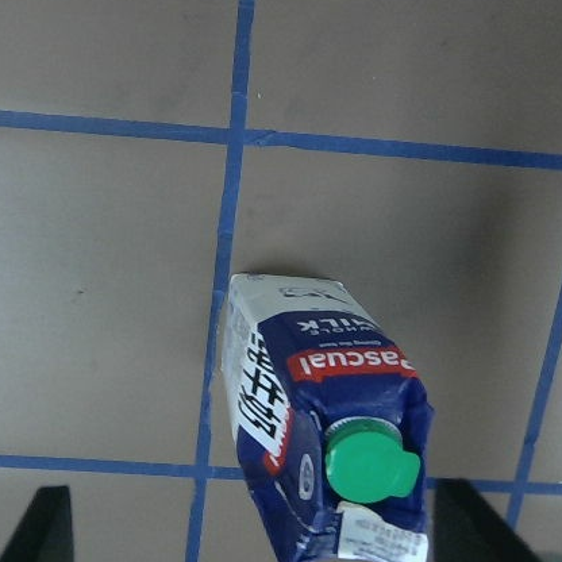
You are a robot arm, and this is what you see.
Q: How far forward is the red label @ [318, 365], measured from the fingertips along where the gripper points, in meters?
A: 0.100 m
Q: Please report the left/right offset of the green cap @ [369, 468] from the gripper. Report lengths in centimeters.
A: Right by 5.2 cm
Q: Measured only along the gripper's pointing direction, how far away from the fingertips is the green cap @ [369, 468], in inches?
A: 3.1 in
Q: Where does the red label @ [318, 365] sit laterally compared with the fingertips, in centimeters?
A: Right by 3.5 cm
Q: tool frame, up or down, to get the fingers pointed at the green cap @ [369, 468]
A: Down
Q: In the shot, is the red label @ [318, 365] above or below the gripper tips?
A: Above
